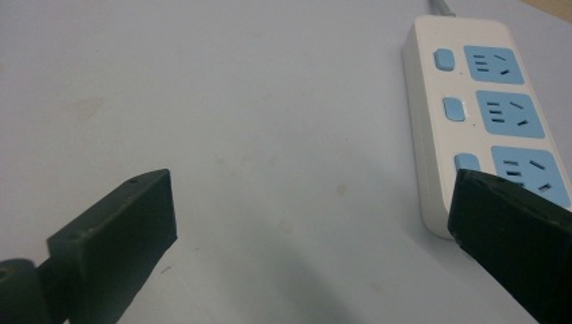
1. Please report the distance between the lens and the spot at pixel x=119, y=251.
Around 6.8 cm.
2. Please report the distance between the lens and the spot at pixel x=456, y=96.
Around 18.6 cm.
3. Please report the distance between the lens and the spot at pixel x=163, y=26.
Around 25.8 cm.
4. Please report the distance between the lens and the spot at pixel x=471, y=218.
Around 8.5 cm.
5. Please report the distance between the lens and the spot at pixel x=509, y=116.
Around 17.8 cm.
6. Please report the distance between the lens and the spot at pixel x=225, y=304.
Around 15.3 cm.
